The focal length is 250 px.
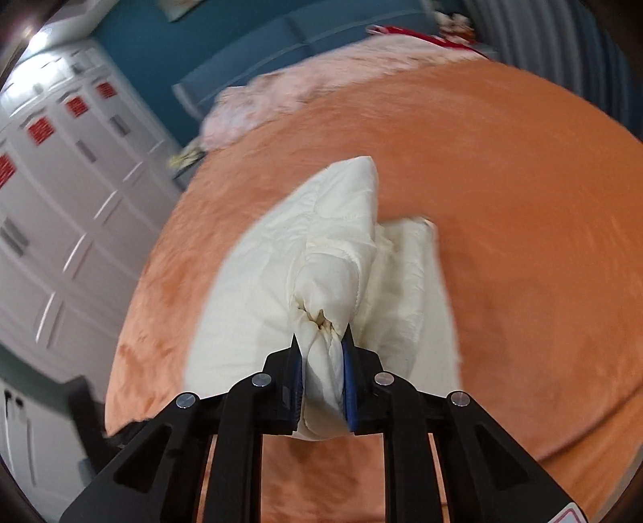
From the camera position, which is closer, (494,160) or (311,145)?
(494,160)

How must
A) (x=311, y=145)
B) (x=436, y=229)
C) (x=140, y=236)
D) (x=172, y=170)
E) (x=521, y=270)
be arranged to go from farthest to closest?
1. (x=172, y=170)
2. (x=140, y=236)
3. (x=311, y=145)
4. (x=436, y=229)
5. (x=521, y=270)

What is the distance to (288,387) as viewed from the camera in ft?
0.253

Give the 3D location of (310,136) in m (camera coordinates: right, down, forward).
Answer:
(-0.039, -0.436, 0.735)

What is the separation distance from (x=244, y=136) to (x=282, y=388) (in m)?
1.441

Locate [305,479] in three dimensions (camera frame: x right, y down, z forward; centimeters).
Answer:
(-1.9, 23.0, 20.0)

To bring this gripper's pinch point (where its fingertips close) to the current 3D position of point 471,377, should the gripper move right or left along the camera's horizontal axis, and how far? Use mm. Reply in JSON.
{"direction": "right", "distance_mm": 145}

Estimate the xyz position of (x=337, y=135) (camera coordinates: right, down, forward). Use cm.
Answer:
(4.2, -39.2, 65.1)

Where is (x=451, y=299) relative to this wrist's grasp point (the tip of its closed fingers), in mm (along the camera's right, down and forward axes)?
(145, -3, 125)

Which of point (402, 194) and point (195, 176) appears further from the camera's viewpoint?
point (195, 176)

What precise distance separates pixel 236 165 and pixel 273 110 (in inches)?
19.29

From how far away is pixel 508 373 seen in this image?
0.178 metres

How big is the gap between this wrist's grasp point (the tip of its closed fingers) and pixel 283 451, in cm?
20.7

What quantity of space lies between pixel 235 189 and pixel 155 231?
45.59 inches

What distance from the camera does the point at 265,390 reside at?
7.4 cm

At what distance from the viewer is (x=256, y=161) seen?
825 mm

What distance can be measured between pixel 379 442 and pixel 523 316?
0.657 ft

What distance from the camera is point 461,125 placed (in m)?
0.442

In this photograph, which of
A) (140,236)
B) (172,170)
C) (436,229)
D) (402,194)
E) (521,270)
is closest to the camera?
(521,270)

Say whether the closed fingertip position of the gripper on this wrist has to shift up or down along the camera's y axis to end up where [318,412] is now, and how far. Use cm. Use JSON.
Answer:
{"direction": "down", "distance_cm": 2.5}

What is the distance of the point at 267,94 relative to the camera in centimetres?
111.6

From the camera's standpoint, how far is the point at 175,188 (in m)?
1.742

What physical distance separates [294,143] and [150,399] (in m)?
0.844

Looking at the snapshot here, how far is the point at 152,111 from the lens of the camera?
1.474m

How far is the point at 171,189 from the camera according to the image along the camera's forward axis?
1695mm

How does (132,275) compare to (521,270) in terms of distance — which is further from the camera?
(132,275)

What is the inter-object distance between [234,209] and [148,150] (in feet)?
5.411
